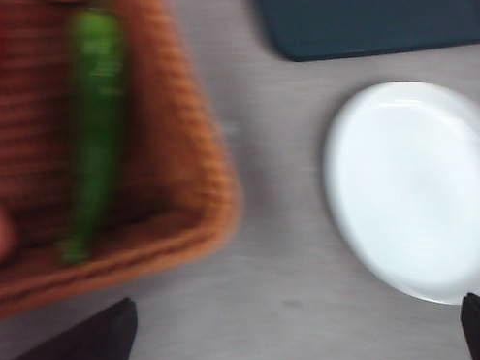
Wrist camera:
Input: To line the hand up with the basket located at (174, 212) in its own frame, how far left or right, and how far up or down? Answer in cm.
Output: 8.0 centimeters left; 3.1 centimeters down
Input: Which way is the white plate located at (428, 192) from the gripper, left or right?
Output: right
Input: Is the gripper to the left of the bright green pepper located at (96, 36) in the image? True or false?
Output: false
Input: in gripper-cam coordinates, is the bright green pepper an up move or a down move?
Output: up
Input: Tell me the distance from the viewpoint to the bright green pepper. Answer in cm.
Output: 26.8 centimeters
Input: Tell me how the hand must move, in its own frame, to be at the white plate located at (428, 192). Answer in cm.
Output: 10.8 centimeters right; 5.4 centimeters down; 25.3 centimeters forward
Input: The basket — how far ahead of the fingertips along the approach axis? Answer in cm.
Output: 14.9 centimeters
